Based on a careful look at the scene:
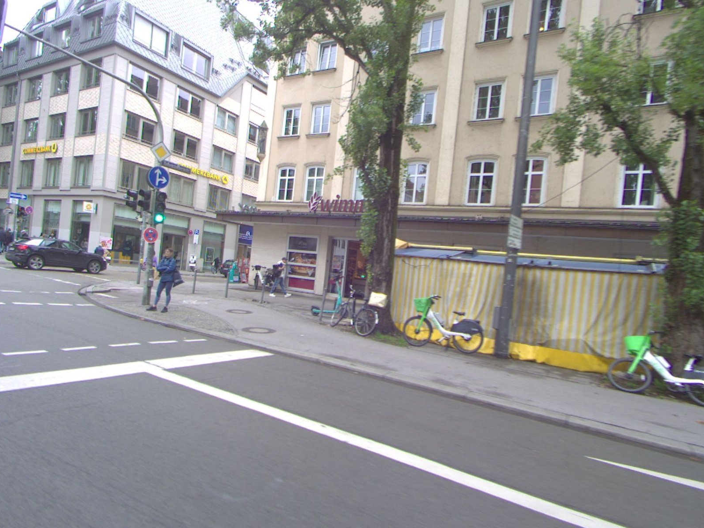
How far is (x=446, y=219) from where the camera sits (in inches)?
645

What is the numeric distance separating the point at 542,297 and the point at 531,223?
216 inches

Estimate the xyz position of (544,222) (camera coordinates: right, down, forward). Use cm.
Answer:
(625, -128, 1427)

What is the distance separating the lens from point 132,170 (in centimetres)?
3527

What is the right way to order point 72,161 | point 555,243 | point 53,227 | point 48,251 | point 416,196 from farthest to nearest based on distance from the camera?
point 53,227 → point 72,161 → point 48,251 → point 416,196 → point 555,243

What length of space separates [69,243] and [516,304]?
3348 cm

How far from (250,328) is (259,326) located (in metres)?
0.51

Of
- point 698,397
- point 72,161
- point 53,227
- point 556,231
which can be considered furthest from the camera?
point 53,227

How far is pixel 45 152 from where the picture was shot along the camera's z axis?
112ft

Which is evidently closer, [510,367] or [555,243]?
[510,367]

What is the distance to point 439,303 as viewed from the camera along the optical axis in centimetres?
1083

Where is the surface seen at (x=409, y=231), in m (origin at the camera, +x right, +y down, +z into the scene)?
(2.38, -1.28, 18.14)

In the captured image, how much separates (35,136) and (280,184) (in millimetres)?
27673

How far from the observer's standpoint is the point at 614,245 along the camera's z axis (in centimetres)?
1443

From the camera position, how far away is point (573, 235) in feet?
45.4

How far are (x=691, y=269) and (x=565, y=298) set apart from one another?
224 centimetres

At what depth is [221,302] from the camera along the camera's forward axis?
47.5 feet

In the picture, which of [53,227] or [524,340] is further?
[53,227]

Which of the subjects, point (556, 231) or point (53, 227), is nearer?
point (556, 231)

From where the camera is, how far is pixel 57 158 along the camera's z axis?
109 feet

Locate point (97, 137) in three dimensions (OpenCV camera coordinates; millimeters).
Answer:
(-18001, -8623, 30647)

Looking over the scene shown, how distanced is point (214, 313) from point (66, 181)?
2783cm

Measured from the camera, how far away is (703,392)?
24.2 ft
